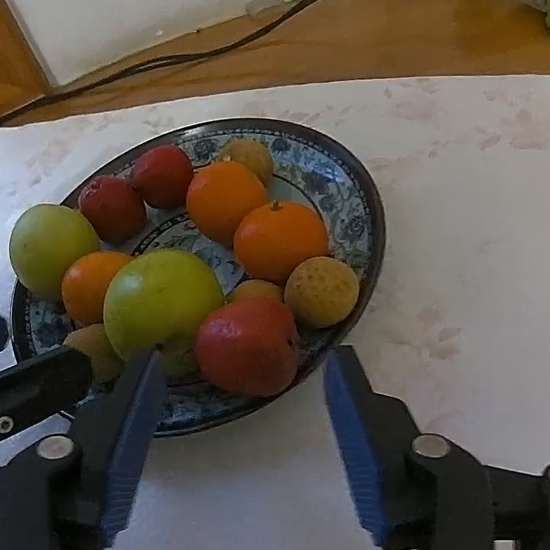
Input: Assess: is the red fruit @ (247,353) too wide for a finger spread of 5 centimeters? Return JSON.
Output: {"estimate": false}
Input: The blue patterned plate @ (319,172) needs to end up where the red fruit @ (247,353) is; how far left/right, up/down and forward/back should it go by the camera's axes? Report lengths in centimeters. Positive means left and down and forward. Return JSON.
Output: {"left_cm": 3.4, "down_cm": 6.4, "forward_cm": -9.0}
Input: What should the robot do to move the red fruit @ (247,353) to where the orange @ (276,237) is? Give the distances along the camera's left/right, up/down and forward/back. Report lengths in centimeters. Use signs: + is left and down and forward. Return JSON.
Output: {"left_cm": -1.1, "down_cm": -3.3, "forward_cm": 3.8}
